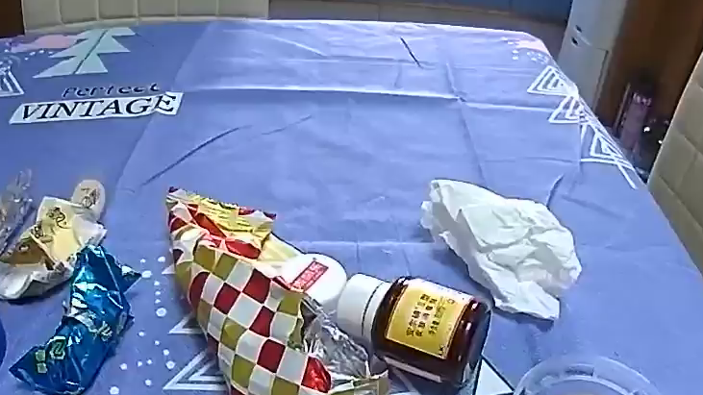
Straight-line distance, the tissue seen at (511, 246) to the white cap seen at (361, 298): 99 millimetres.
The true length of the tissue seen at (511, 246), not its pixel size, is 92 millimetres.
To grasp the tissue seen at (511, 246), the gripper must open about 58 millimetres.
